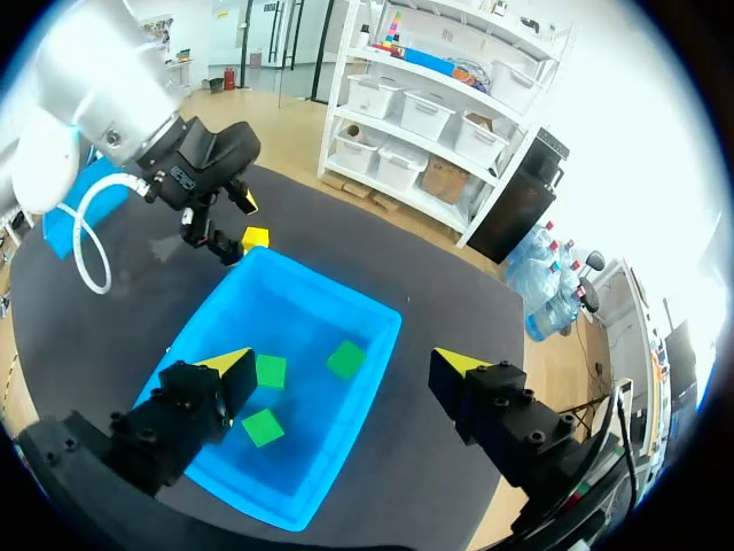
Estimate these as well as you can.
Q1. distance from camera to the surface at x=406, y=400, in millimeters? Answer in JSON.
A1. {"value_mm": 247}

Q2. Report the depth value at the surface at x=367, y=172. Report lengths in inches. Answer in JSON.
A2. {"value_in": 60.0}

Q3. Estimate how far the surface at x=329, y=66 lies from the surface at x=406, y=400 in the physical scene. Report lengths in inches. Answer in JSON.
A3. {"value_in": 138.9}

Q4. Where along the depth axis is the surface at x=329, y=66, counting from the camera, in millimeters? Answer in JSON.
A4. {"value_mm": 2358}

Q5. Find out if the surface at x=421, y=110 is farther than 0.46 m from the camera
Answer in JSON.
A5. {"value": true}

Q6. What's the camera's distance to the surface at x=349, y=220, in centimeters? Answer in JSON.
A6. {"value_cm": 39.9}

